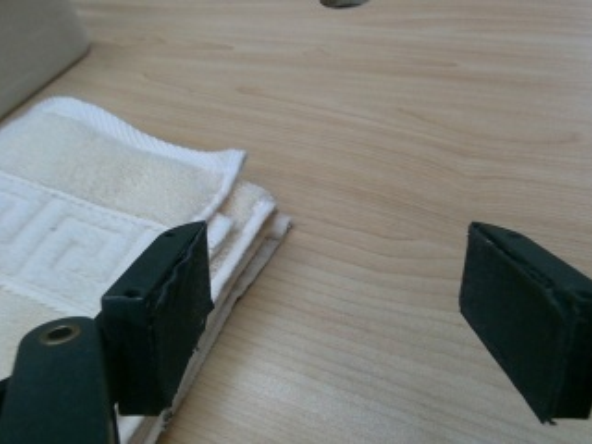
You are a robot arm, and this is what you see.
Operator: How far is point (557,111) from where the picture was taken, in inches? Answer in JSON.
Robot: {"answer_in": 8.8}
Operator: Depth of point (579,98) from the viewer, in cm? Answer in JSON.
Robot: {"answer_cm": 22.8}
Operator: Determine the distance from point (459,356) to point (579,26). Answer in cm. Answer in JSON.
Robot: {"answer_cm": 26.5}
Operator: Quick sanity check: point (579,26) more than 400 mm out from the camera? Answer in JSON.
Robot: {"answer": false}
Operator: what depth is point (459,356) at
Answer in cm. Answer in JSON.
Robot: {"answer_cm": 14.7}
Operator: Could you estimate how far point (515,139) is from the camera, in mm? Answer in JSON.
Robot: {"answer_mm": 215}
